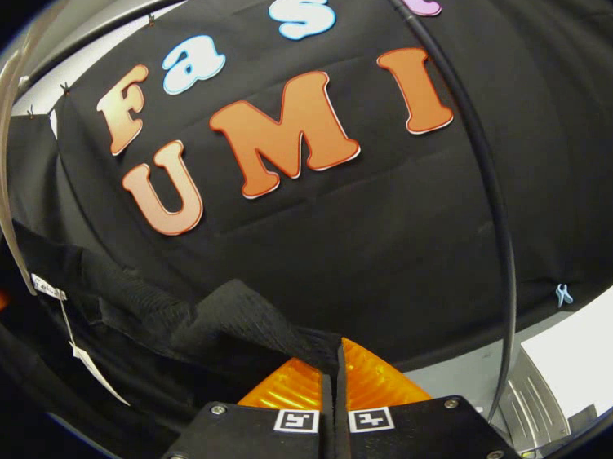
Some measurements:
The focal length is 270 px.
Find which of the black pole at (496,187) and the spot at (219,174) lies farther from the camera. The spot at (219,174)
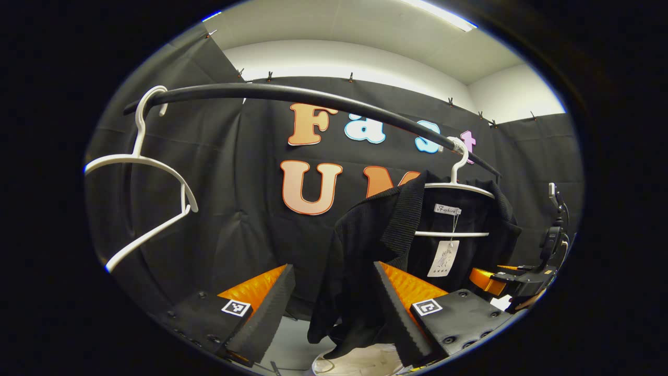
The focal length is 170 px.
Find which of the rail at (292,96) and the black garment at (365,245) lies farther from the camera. The black garment
